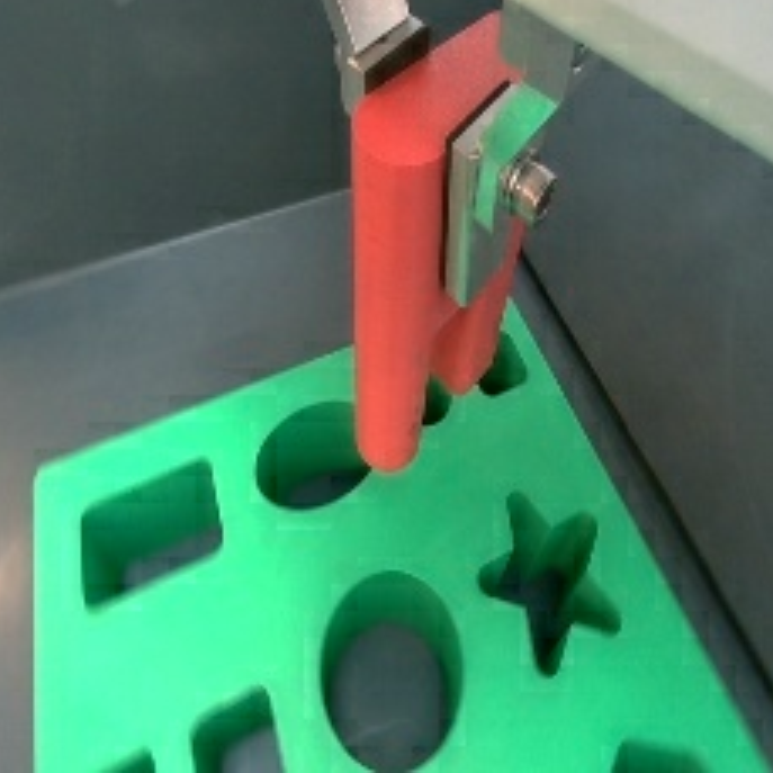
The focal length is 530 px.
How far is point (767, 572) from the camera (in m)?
0.245
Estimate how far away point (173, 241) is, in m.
0.359
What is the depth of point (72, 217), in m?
0.327
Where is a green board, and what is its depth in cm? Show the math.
Location: (508, 491)
Endpoints: (38, 541), (643, 541)
Size in the image = 643 - 38 = 605 px
Actual size ≈ 24.7 cm
Depth = focal length * actual size / size in the image = 530 * 24.7 / 605 = 21.6 cm
